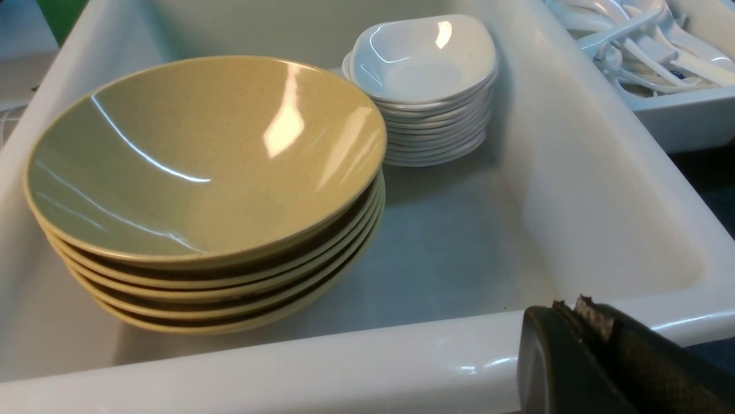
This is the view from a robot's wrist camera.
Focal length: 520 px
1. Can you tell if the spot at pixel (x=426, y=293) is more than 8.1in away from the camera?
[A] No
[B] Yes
[B]
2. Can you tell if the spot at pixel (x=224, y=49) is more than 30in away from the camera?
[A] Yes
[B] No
[B]
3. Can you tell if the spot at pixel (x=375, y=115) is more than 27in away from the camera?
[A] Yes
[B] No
[B]
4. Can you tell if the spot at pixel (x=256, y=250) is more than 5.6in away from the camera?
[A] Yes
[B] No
[A]
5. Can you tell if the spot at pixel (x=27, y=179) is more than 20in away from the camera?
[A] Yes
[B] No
[B]
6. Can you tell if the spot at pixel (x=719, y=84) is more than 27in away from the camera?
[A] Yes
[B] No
[B]
